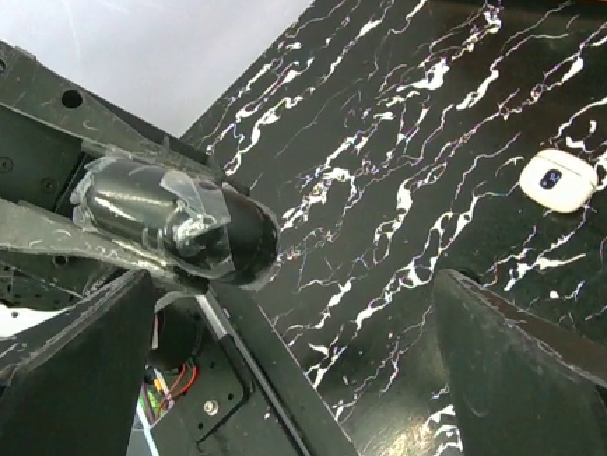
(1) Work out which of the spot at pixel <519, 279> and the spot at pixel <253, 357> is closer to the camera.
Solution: spot at pixel <519, 279>
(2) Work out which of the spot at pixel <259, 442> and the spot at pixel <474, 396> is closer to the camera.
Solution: spot at pixel <474, 396>
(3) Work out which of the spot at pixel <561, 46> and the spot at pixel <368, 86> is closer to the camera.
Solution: spot at pixel <561, 46>
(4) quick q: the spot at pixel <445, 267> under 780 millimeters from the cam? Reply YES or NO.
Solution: YES
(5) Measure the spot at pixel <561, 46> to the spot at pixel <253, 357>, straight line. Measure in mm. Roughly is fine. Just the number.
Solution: 410
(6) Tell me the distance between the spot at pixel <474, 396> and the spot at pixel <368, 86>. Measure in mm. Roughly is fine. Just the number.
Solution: 521
